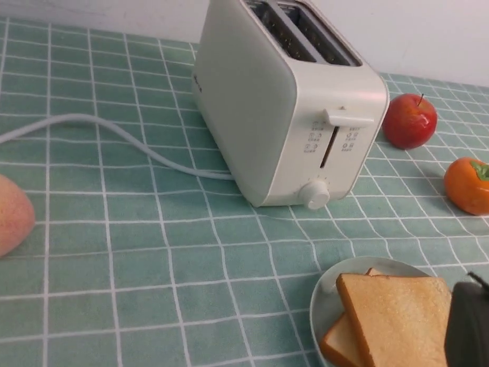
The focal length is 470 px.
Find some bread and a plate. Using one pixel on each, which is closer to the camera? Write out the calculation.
Bread: at (336, 344), depth ≈ 39.4 cm
Plate: at (327, 308), depth ≈ 43.4 cm
Compare the depths: 39.4 < 43.4
Closer to the camera: bread
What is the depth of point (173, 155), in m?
0.53
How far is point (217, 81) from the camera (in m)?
0.53
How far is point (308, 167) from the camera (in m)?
0.47
